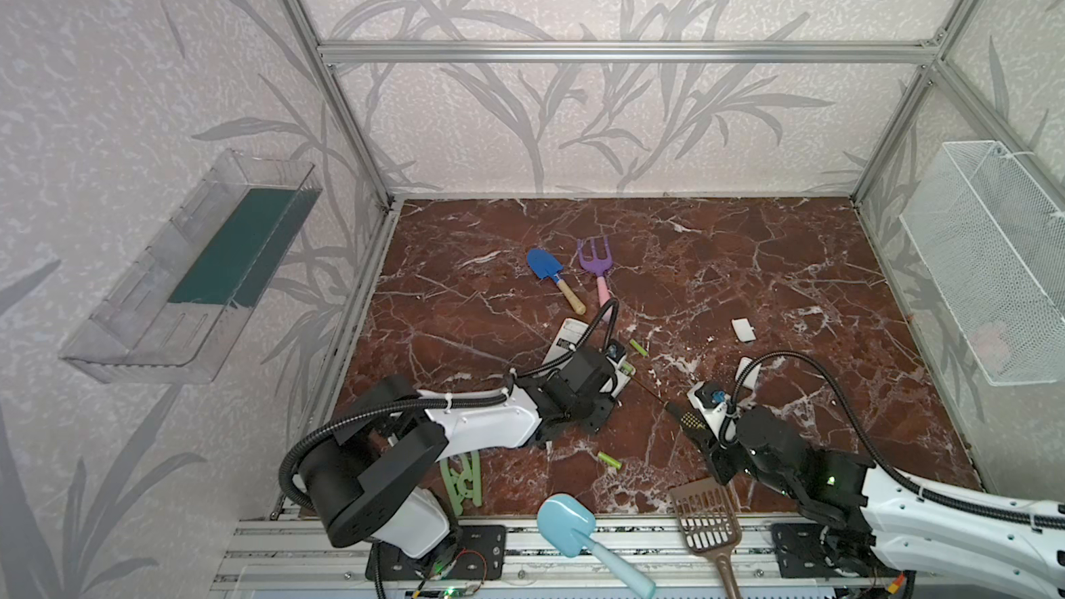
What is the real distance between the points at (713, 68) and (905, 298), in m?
0.665
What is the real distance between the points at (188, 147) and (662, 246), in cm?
86.4
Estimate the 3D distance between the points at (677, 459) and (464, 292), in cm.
54.3
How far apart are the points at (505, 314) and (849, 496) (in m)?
0.677
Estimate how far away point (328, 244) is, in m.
1.053
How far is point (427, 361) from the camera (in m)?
0.965
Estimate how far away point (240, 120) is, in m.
0.799
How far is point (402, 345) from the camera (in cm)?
99.2
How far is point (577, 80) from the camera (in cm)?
104.8
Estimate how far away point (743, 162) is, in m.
1.228
